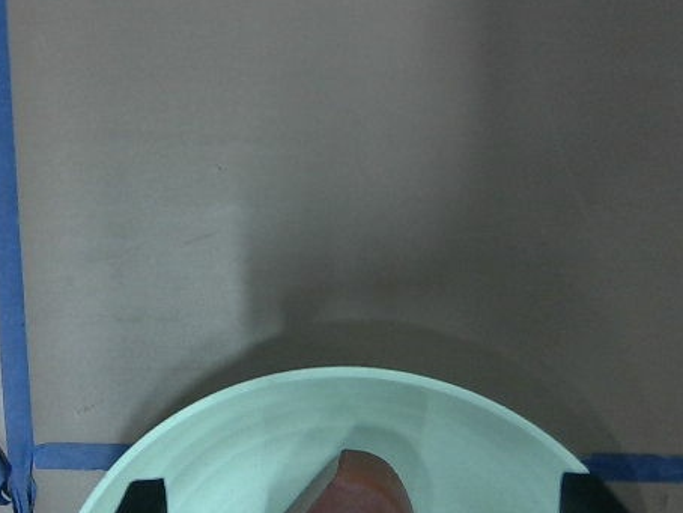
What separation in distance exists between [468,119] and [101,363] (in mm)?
150

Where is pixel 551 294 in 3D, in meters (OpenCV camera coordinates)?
(0.069, 0.012, 0.235)

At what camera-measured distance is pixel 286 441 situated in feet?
0.767

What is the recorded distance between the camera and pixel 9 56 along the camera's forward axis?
228 millimetres

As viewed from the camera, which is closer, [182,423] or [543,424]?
[182,423]

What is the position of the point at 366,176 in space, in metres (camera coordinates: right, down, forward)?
(0.008, -0.026, 0.231)

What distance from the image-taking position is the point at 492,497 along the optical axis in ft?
0.771

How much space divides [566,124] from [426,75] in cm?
4.8

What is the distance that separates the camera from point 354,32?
0.742 ft

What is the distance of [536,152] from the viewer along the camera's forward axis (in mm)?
230

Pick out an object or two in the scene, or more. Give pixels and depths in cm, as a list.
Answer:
- green plate (482, 444): 22.9 cm

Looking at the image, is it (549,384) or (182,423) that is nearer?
(182,423)

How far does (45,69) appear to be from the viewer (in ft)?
0.748

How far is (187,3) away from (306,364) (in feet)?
0.415

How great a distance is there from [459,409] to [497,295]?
41mm

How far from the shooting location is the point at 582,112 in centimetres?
22.8

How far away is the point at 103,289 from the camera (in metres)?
0.237
